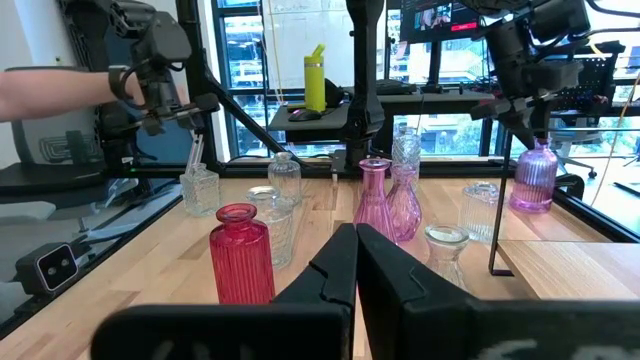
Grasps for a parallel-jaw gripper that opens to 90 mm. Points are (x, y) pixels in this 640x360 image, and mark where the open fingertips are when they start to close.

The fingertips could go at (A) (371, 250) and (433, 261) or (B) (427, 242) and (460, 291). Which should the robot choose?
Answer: B

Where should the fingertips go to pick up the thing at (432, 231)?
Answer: [[410, 258], [478, 269]]

